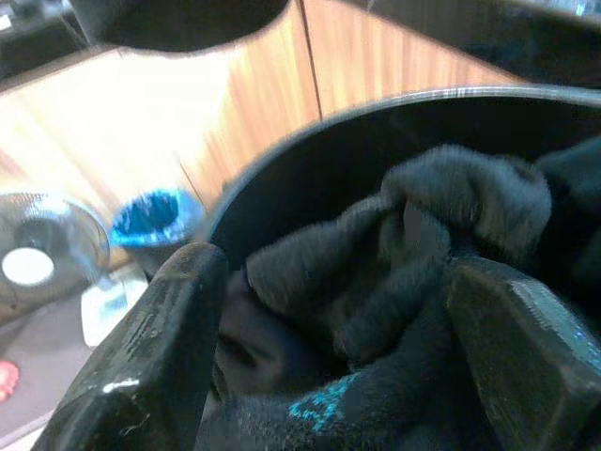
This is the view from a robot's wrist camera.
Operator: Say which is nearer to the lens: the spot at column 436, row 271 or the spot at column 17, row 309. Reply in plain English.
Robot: The spot at column 436, row 271 sits closer.
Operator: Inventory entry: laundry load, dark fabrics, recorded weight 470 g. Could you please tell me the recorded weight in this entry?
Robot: 470 g
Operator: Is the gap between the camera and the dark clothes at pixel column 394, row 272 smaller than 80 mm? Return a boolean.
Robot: false
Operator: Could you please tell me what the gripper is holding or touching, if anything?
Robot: The gripper's fingers are at a bundle of dark fabric, which appears to be between them.
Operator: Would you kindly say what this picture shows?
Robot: It shows a close view of a gripper with dark fabric at a large dark round container, in front of a wood-grain surface.
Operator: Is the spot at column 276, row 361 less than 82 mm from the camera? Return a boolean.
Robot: false
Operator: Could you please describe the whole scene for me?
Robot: A large dark round container holds a bundle of dark, soft fabric, with two dark gripper fingers reaching in from the bottom of the view. Behind it is a wood-grain surface, and to the left are a small bin with a blue liner, a round fan-like object with a white centre and a few other blurry items. The left side of the picture is brightly lit.
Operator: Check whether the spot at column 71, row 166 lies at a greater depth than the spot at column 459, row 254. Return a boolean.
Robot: true
